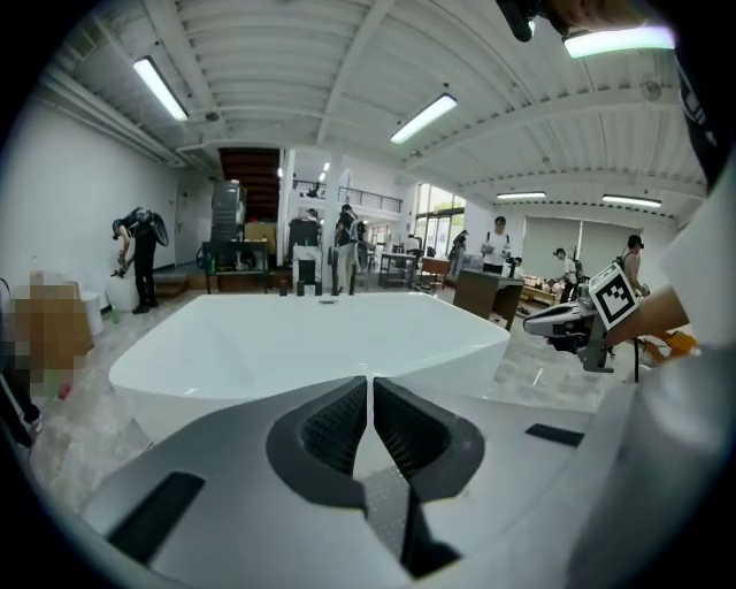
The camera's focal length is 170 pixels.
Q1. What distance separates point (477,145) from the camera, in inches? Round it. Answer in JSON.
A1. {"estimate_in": 81}

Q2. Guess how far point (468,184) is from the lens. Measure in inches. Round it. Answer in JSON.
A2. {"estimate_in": 143}

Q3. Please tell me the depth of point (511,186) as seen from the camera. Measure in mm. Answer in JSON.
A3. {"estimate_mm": 2989}

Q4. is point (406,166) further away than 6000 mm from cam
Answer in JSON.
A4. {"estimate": false}

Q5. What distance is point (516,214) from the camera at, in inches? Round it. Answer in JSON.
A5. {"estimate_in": 160}

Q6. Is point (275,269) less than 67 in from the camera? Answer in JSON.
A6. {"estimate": false}

